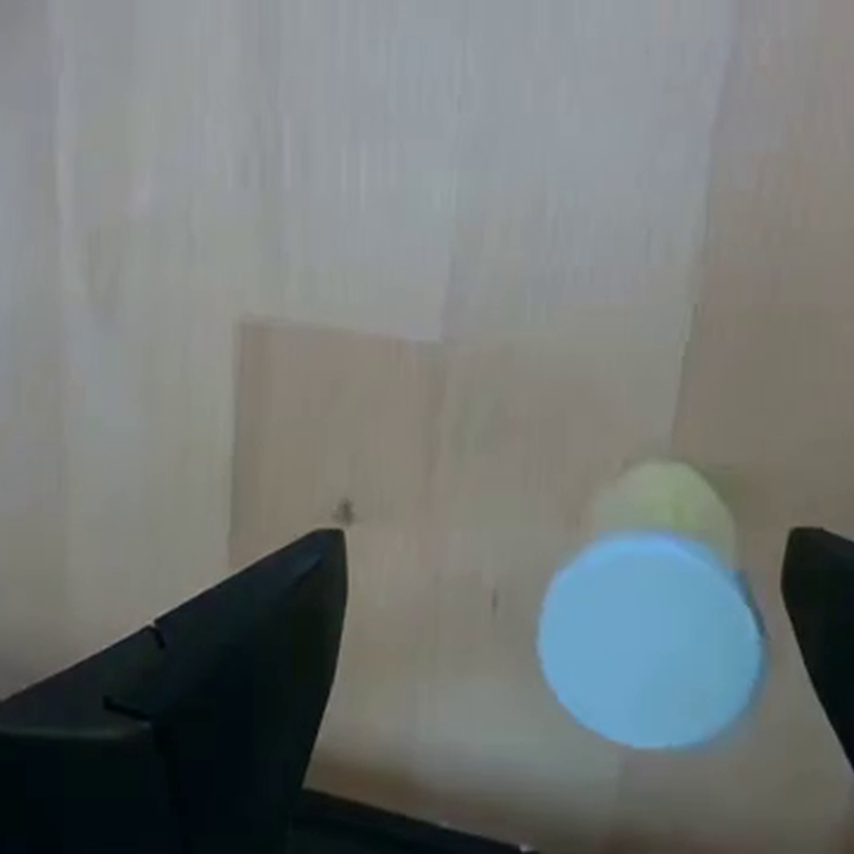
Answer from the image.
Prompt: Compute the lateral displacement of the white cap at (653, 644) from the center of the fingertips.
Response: right by 0.9 cm

